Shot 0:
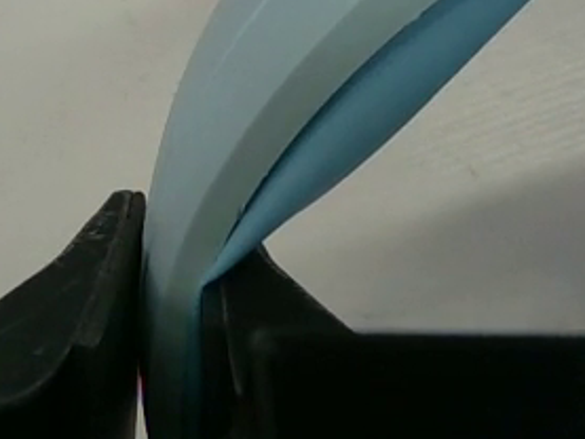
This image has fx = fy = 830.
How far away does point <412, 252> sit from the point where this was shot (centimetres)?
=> approximately 37.6 cm
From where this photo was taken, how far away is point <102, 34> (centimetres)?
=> approximately 40.8 cm
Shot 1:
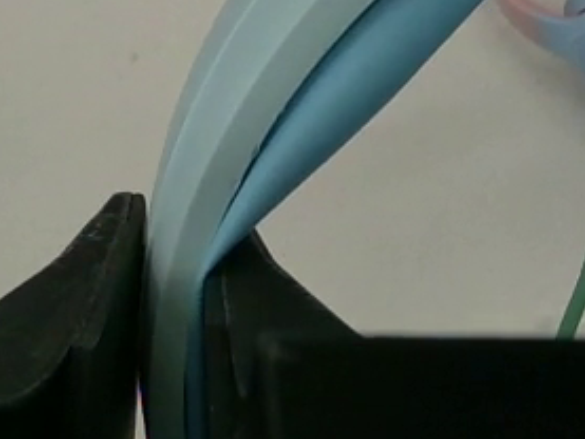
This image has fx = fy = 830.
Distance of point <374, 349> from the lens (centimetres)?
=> approximately 3.6 cm
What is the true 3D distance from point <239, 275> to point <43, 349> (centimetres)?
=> approximately 3.0 cm
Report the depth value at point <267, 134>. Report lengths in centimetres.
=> approximately 10.2 cm
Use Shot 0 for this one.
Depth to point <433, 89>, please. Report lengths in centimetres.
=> approximately 10.1 cm
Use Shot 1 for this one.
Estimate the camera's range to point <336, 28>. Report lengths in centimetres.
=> approximately 9.6 cm
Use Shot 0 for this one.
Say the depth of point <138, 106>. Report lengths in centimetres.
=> approximately 40.2 cm
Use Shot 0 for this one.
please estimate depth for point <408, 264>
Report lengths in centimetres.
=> approximately 37.6 cm
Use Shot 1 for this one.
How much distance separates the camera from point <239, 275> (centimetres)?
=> approximately 10.3 cm
